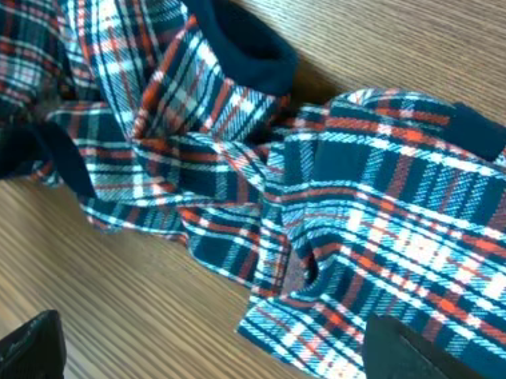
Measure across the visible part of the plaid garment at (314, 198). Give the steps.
Real size ≈ 14.6 cm
Edges: (246, 336), (368, 90)
Apparent size = √((368 - 246)² + (336 - 90)²) = 275 px
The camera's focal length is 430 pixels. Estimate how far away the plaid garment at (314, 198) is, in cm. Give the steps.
Depth = focal length · real size / apparent size = 430 · 14.6 / 275 = 22.8 cm
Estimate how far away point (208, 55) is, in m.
0.224
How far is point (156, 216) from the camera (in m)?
0.271
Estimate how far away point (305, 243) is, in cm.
22.9
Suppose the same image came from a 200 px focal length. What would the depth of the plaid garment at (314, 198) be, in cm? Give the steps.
Depth = focal length · real size / apparent size = 200 · 14.6 / 275 = 10.6 cm
